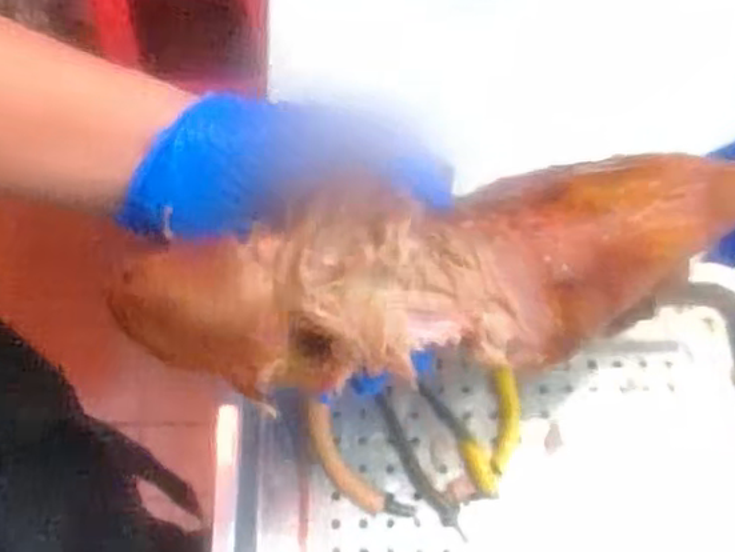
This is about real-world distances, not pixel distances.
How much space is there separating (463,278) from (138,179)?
0.139 meters

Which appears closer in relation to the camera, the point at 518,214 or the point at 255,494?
the point at 518,214

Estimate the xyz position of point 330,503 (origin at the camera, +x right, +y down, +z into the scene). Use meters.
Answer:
(-0.022, 0.134, 0.485)

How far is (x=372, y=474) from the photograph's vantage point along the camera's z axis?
0.492 m

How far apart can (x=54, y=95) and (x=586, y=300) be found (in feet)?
0.751

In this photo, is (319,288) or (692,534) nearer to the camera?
(319,288)

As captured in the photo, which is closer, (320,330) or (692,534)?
(320,330)

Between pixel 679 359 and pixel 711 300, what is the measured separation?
43 millimetres

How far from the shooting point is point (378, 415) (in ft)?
1.657

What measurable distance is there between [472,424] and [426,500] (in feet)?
0.181

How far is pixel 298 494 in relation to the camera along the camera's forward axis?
1.596 ft

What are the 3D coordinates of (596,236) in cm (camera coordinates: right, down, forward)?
(9.2, -1.6, 33.5)

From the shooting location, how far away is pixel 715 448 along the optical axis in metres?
0.496

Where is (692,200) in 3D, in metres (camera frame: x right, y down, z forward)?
(0.135, -0.031, 0.345)

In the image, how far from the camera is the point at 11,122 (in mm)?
331

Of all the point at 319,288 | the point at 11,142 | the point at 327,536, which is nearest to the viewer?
the point at 319,288

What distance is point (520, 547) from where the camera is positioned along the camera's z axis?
1.546 ft

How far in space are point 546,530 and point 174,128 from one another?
1.013ft

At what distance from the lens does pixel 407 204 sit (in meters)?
0.307

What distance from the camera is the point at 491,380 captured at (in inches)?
20.32

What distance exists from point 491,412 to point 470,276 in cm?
19.4

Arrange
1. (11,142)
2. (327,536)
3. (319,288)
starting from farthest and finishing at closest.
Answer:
(327,536) > (11,142) > (319,288)

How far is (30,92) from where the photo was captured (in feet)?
1.090
